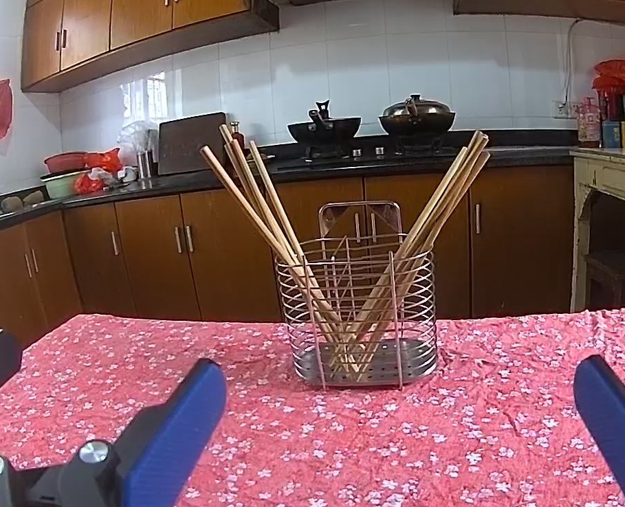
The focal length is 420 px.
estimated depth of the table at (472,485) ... 24.5 cm
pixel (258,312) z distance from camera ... 172.7 cm
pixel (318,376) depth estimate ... 40.1 cm
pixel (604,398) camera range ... 7.8 cm
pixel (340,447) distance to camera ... 31.1 cm
